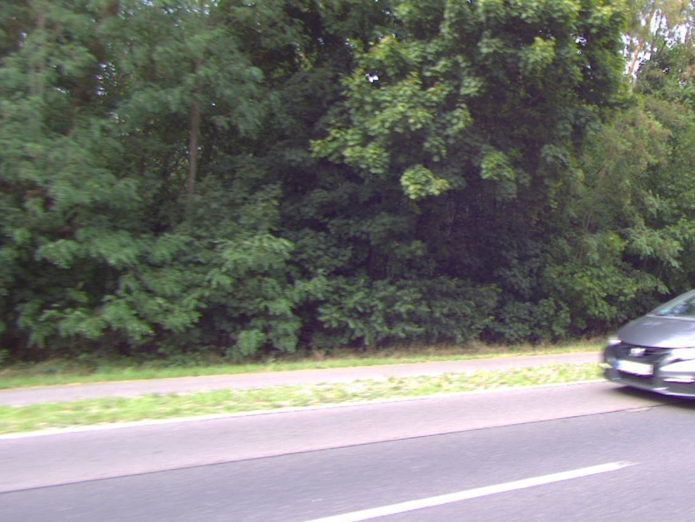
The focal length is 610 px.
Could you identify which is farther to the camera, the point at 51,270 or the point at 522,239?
the point at 522,239

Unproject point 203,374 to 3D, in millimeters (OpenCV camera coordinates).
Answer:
(-2164, 1683, 9886)

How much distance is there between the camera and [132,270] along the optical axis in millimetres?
13343

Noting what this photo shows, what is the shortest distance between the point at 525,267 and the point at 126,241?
1041cm

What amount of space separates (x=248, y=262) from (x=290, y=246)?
2.62 metres

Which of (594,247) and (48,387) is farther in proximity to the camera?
(594,247)

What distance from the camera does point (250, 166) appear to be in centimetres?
1514

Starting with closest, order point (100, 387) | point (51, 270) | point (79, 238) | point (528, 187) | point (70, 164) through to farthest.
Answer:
point (100, 387) → point (70, 164) → point (79, 238) → point (51, 270) → point (528, 187)

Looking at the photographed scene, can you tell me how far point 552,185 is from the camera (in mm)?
14357

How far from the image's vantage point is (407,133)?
43.1ft

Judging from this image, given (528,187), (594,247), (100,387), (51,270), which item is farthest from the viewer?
(594,247)

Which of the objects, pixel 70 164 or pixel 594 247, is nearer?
pixel 70 164

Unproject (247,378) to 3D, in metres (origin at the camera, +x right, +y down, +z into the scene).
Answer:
(-1.39, 1.63, 9.10)

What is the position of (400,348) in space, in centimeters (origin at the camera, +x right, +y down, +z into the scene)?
(129, 200, 1450)

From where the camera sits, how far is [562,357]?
10.4m

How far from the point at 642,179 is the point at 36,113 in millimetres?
17495

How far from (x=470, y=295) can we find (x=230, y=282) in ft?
19.0

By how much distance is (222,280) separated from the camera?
12.5 meters

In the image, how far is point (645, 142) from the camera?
1650cm

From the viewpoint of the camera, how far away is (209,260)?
540 inches

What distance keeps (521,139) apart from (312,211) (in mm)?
6741

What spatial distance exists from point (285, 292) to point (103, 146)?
5.03 m

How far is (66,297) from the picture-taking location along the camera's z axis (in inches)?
524
